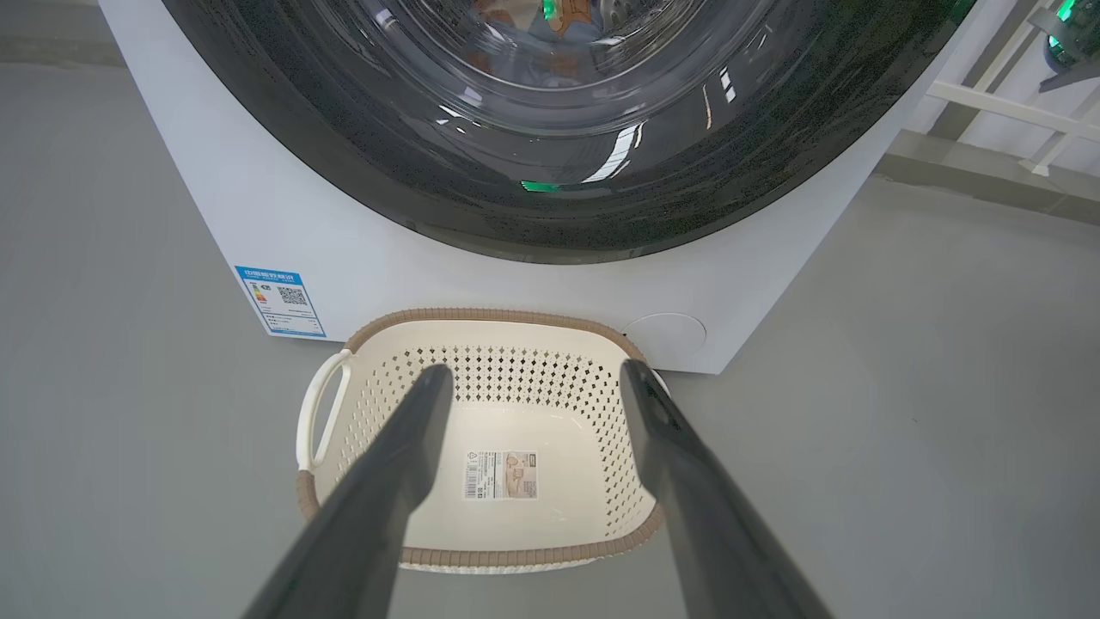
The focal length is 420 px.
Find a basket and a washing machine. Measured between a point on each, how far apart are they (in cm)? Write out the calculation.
Basket: pixel (536, 505), depth: about 42.0 cm
Washing machine: pixel (589, 160), depth: about 31.0 cm
Difference across the image: about 31.5 cm
Depth difference = 42.0 - 31.0 = 11.0 cm
Total distance = sqrt(difference across the image^2 + depth difference^2) = sqrt(31.5^2 + 11.0^2) = 33.4 cm
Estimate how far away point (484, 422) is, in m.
0.478
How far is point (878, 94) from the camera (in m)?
0.251
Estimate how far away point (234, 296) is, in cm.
55.4
